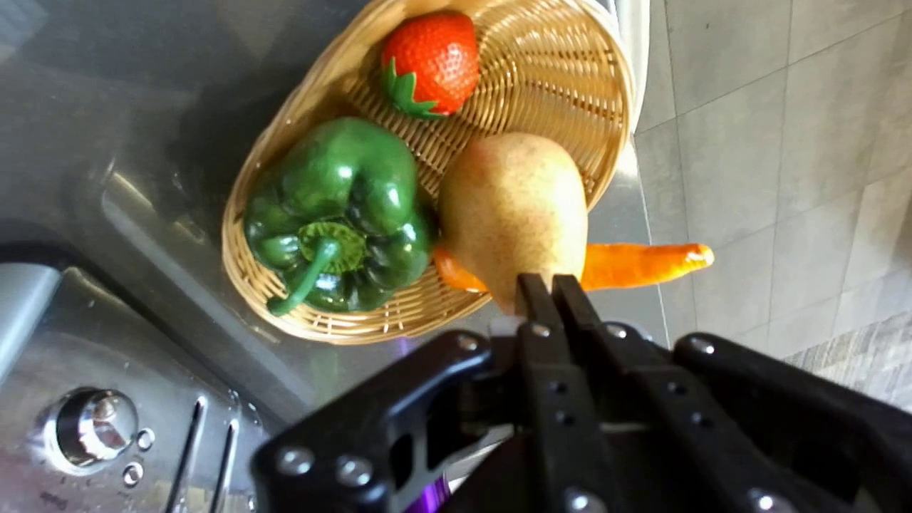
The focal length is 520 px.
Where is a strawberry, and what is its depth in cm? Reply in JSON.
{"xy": [434, 60], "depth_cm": 22.0}
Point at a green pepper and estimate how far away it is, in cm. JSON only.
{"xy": [343, 206], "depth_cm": 21.2}
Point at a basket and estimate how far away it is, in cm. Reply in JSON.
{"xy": [563, 64], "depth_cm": 25.0}
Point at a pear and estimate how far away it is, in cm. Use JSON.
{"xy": [516, 200], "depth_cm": 18.9}
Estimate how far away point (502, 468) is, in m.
0.087
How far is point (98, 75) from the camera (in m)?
0.244
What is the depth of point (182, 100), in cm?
25.8
